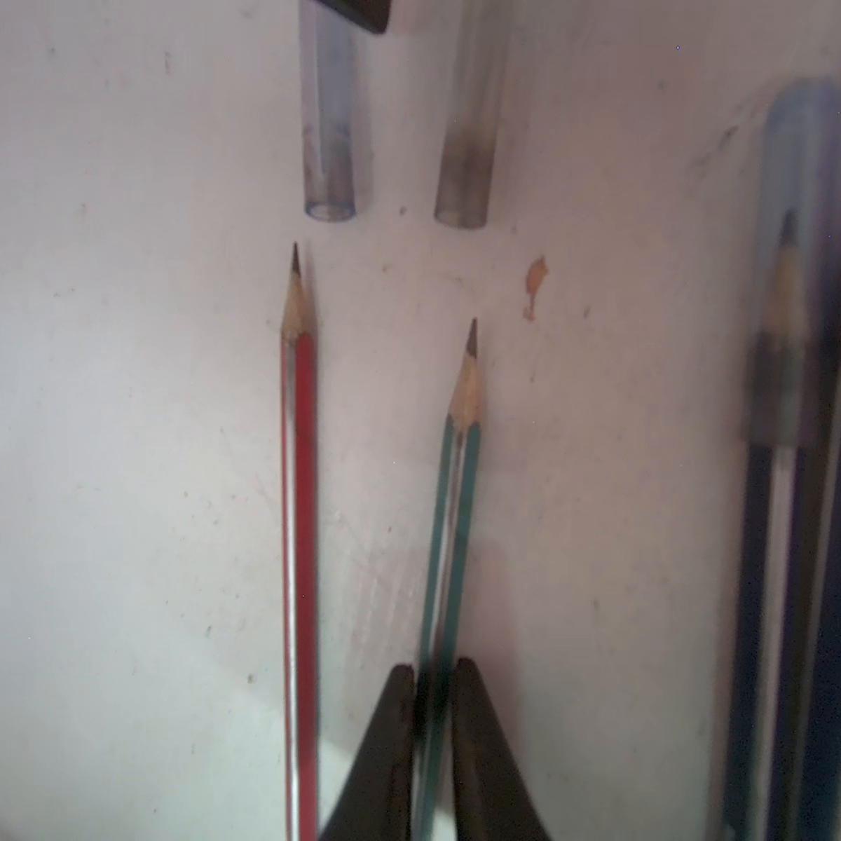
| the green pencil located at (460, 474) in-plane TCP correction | right: 4 mm, up: 36 mm |
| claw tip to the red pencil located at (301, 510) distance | 47 mm |
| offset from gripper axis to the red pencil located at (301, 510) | left: 32 mm, up: 21 mm |
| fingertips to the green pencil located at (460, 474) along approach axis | 18 mm |
